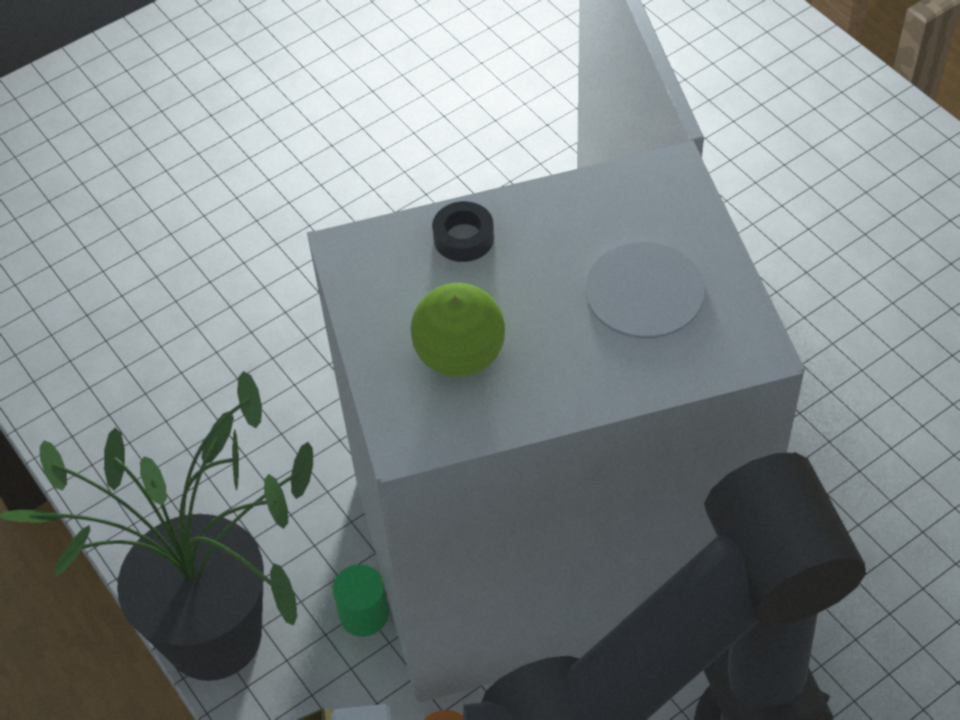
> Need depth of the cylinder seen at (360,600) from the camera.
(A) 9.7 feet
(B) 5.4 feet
(B) 5.4 feet
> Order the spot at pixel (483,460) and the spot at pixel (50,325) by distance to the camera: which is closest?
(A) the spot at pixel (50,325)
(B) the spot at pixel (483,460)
(B) the spot at pixel (483,460)
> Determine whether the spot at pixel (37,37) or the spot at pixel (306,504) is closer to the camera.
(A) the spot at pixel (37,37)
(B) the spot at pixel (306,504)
(B) the spot at pixel (306,504)
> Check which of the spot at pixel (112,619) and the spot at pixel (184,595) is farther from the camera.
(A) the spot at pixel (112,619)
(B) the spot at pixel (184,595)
(A) the spot at pixel (112,619)
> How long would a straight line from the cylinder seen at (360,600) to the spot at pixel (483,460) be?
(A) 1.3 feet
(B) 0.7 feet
(A) 1.3 feet
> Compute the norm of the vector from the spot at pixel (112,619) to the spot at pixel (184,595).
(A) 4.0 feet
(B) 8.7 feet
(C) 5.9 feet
(A) 4.0 feet
